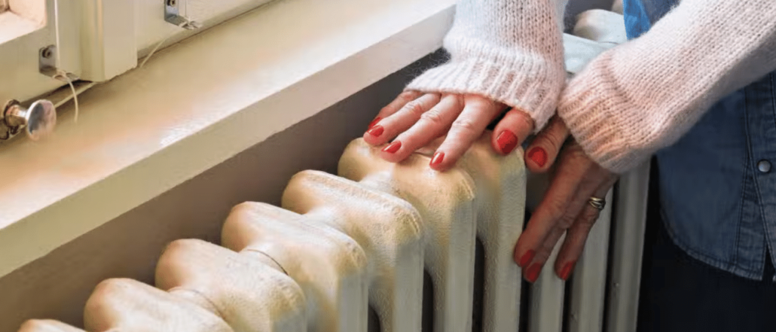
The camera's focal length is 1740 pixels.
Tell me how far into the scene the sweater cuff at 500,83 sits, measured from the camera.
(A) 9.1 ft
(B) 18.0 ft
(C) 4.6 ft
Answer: C
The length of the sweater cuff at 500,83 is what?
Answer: 0.4 ft.
